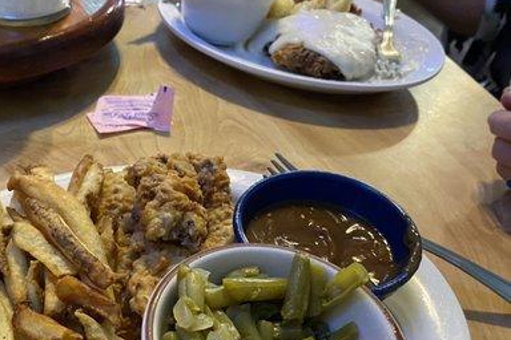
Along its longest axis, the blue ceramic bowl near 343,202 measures 0.10 m.
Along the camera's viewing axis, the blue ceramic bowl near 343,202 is 0.57 m out.
